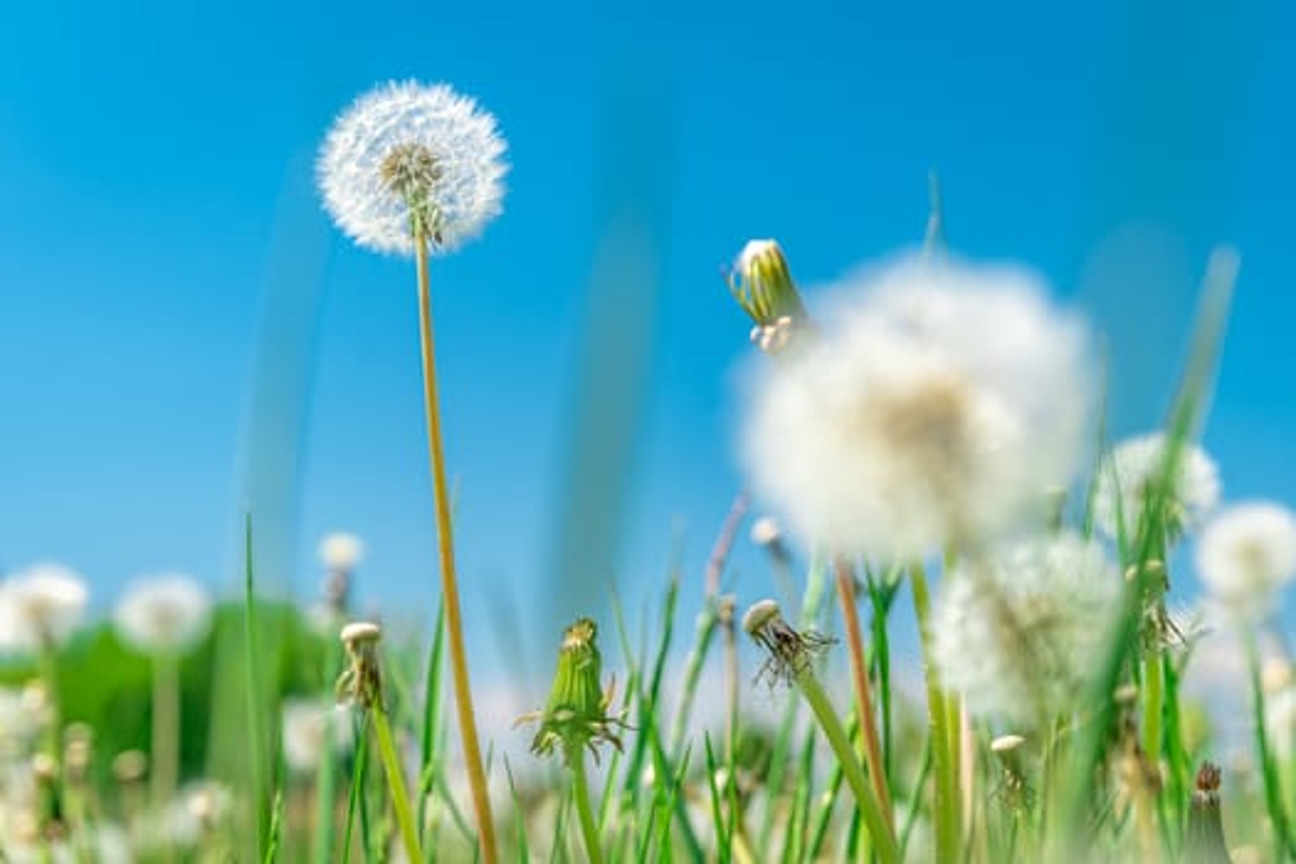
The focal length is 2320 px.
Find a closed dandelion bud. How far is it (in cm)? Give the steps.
Pixel: (576, 699)
Opposite edges: (569, 761), (586, 618)
Span in the image = √((586 - 569)² + (761 - 618)²) = 144 px
Physical span ≈ 2.6 cm
Distance = focal length × physical span / span in the image = 2320 × 2.6 / 144 = 41.9 cm
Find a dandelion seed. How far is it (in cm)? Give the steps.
Pixel: (922, 413)
Opposite edges: (756, 490), (1082, 336)
Span in the image = √((1082 - 756)² + (490 - 336)²) = 361 px
Physical span ≈ 4.7 cm
Distance = focal length × physical span / span in the image = 2320 × 4.7 / 361 = 30.2 cm
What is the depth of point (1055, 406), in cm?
30.0
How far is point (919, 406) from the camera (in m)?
0.30
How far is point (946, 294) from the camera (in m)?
0.32
